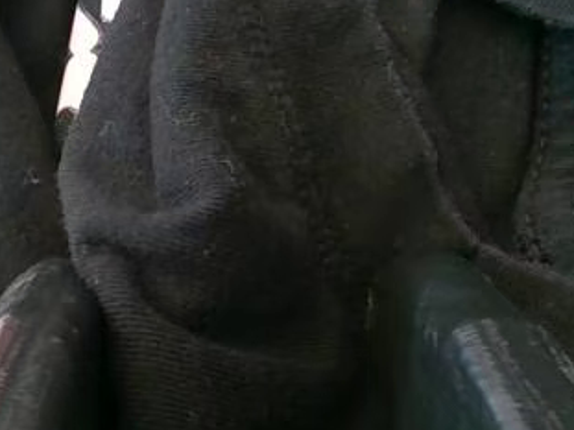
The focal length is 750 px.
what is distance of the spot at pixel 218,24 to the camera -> 97 mm or so.
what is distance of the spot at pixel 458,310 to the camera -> 77 mm or so.
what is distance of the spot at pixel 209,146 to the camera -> 87 mm or so.
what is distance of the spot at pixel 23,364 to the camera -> 68 mm or so.
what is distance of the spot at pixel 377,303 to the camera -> 96 mm or so.
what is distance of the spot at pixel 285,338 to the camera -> 92 mm or so.
